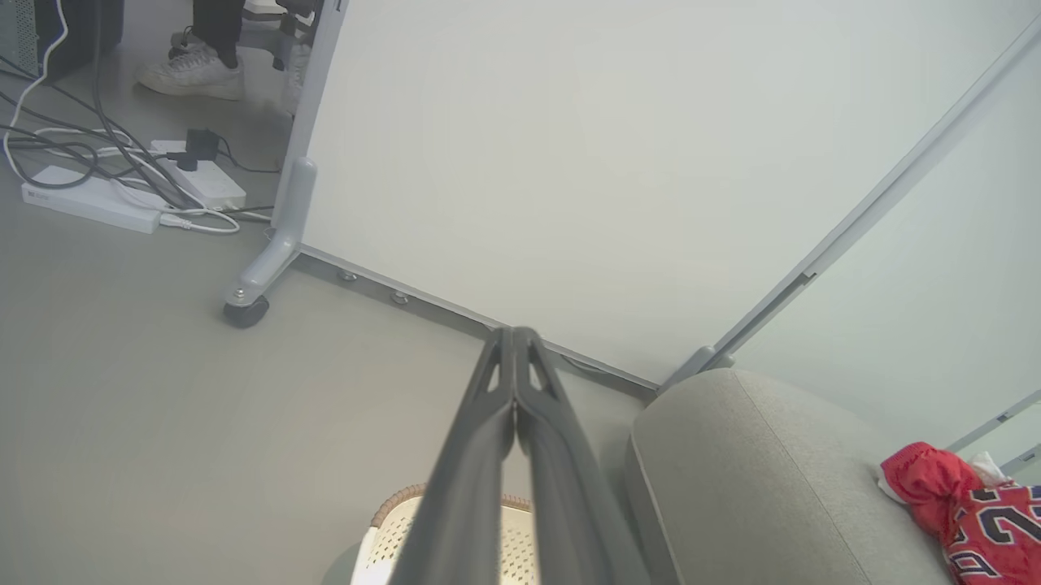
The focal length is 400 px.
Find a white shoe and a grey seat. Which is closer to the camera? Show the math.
White shoe: pixel (193, 74), depth ~ 112.3 cm
Grey seat: pixel (764, 509), depth ~ 47.6 cm
Compare the depths: 47.6 < 112.3
Closer to the camera: grey seat
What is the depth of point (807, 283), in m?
0.856
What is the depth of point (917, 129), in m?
0.666
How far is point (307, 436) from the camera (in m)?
0.547
